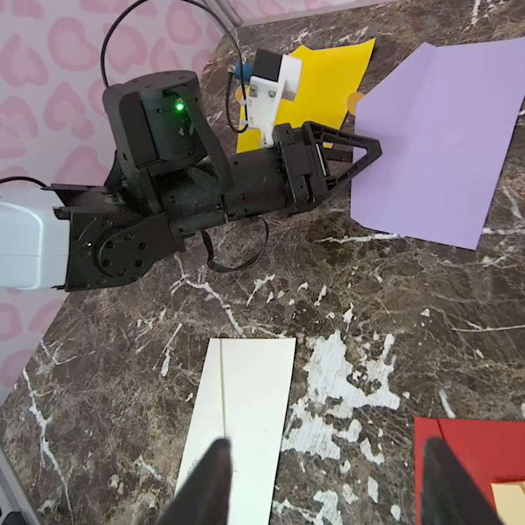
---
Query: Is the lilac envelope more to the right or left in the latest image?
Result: right
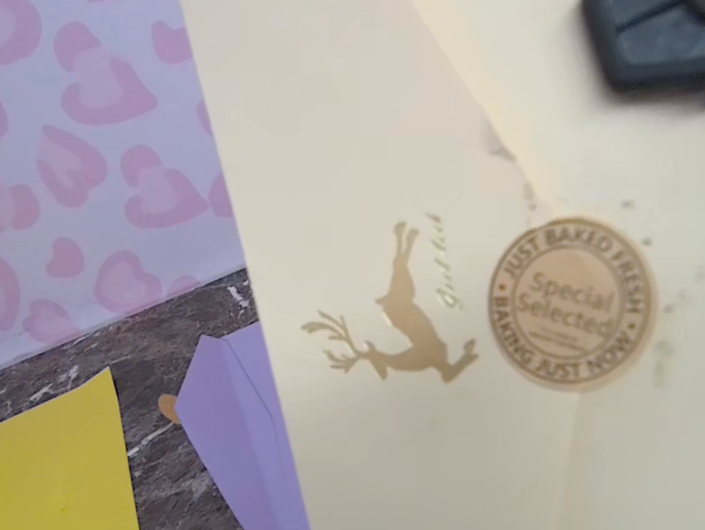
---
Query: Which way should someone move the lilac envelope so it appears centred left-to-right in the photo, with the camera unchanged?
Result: right
